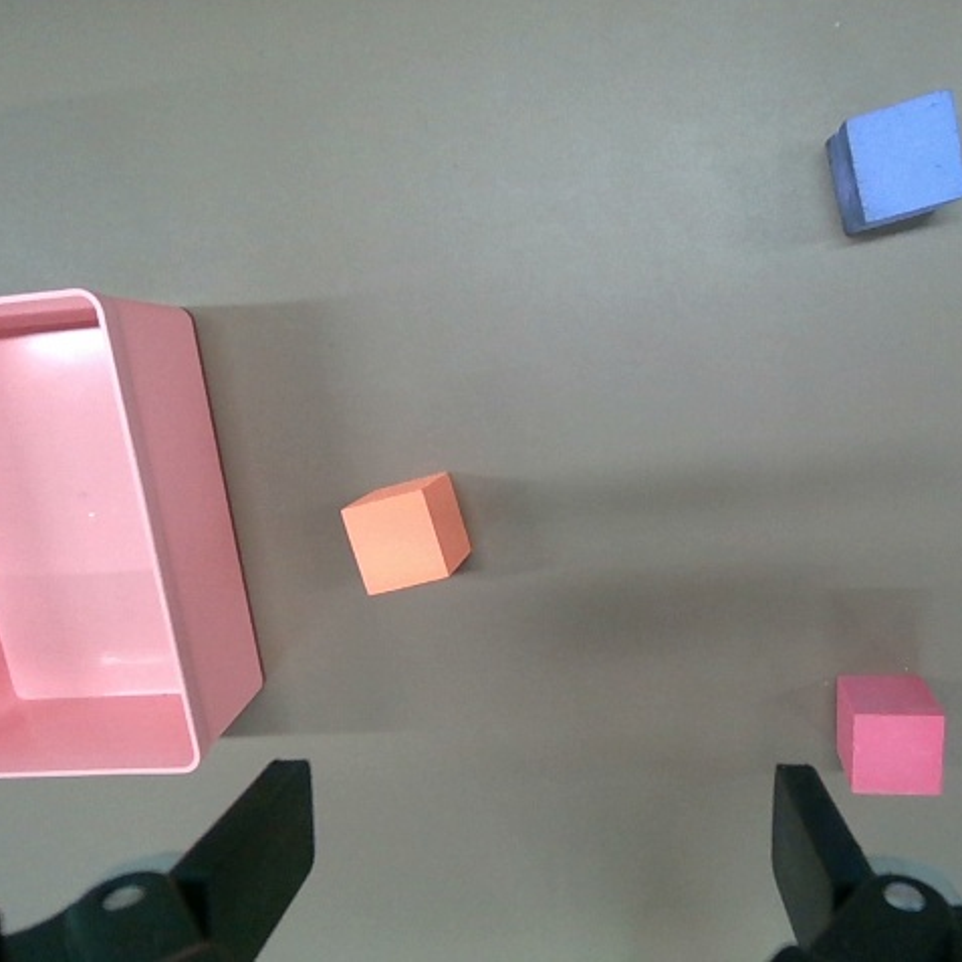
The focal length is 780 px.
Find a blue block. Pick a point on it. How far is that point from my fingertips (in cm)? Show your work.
Where the fingertips would meet: at (546, 782), depth ≈ 16.4 cm
Blue block: at (896, 156), depth ≈ 44.2 cm
Ahead = object depth - fingertip depth = 44.2 - 16.4 = 27.8 cm
Right of the fingertips ≈ 18.2 cm
Down from the fingertips ≈ -25.0 cm
Total distance = √(ahead² + right² + down²) = √(27.8² + 18.2² + (-25.0)²) = 41.6 cm
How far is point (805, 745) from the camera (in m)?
0.584
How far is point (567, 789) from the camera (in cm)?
61.6
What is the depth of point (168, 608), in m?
0.502
